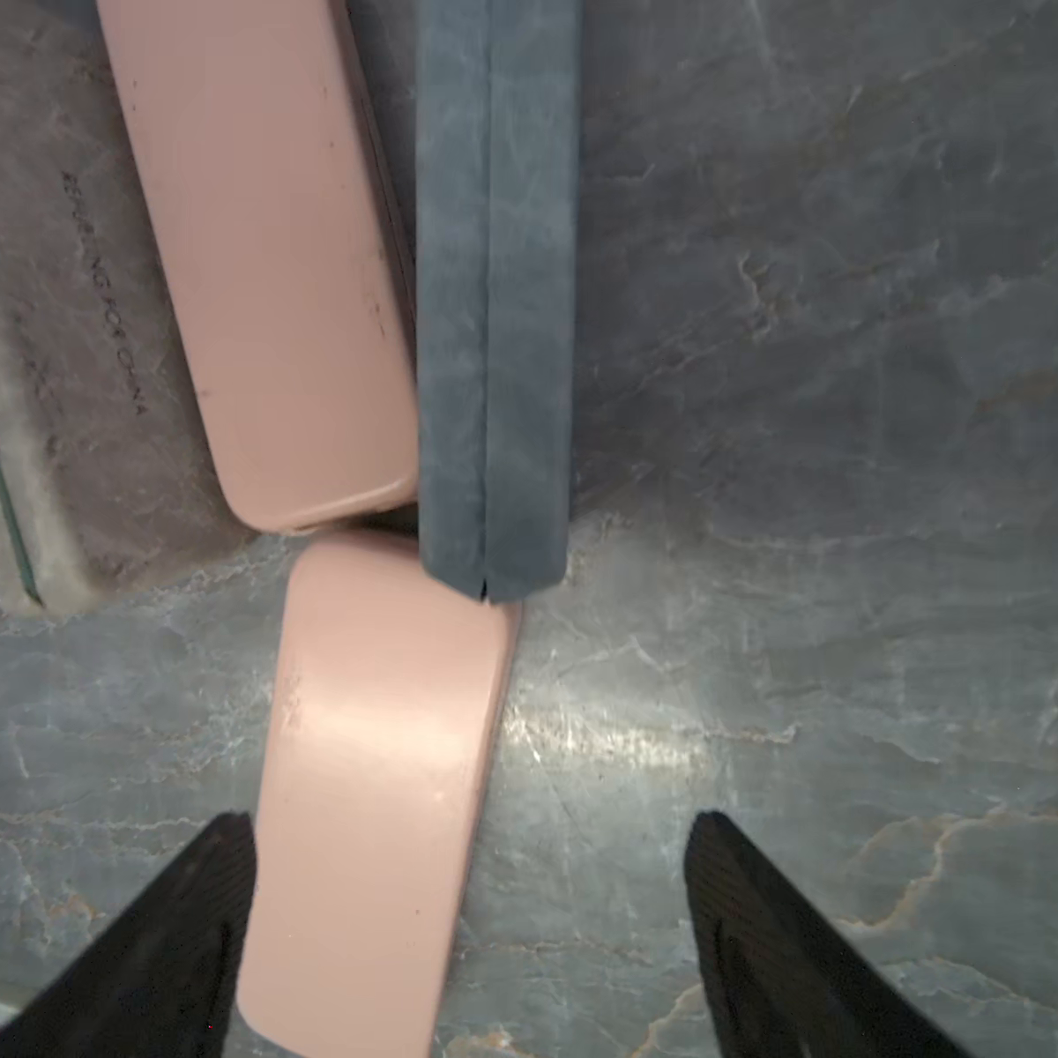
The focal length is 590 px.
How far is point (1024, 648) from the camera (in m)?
0.166
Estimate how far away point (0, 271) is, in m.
0.144
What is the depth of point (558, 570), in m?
0.126
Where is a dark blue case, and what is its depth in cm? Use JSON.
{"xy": [492, 301], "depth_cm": 12.2}
